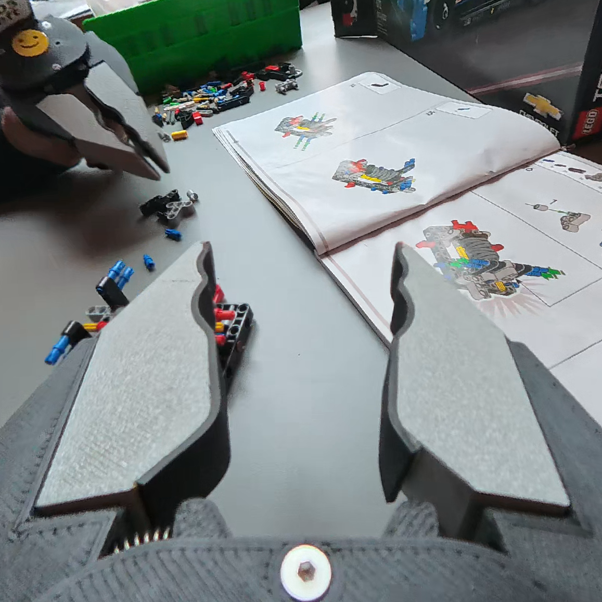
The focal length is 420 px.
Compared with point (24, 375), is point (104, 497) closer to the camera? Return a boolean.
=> true
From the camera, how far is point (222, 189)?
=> 35.7 cm
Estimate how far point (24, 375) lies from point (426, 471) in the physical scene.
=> 26.1 cm
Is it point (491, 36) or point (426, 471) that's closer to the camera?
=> point (426, 471)
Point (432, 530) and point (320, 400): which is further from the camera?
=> point (320, 400)
